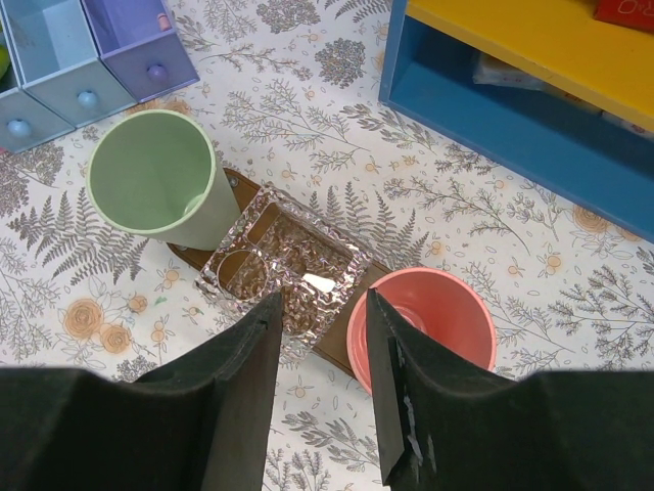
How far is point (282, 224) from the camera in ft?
0.99

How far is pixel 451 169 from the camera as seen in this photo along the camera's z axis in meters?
0.42

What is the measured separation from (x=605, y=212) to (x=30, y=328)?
0.59m

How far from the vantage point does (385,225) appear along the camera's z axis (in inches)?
16.13

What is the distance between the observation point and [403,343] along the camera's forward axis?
0.312ft

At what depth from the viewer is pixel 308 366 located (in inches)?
15.17

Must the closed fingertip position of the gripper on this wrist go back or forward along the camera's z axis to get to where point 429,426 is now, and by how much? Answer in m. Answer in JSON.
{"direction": "back", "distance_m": 0.091}

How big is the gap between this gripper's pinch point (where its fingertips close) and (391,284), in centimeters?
12.0

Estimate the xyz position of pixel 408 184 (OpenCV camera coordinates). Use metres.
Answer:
(0.084, -0.068, 0.417)

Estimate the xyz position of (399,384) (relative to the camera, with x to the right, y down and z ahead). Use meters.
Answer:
(0.014, 0.027, 0.080)

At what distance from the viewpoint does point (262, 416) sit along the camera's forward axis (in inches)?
4.05

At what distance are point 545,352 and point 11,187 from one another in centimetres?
57.9

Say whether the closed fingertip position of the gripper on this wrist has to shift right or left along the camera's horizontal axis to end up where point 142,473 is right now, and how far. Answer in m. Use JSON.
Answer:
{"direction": "left", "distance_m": 0.020}

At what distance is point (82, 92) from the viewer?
0.40m

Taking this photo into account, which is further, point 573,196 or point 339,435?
point 573,196

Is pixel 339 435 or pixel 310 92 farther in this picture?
pixel 310 92

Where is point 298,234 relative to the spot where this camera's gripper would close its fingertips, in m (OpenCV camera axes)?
(-0.020, -0.031, 0.153)

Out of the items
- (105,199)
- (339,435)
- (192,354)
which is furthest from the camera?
(339,435)

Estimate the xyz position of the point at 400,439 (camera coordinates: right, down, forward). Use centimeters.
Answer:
(1.4, 3.7, 7.8)

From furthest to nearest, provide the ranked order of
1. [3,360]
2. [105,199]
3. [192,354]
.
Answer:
[3,360]
[105,199]
[192,354]

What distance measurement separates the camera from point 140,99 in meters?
0.44

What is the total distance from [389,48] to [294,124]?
130 mm

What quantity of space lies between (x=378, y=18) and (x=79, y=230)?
1.330ft

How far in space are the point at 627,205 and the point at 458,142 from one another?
176 millimetres

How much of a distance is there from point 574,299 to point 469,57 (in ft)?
0.90

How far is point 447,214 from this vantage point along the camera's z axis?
1.344ft

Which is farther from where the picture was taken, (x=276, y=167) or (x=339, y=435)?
(x=276, y=167)
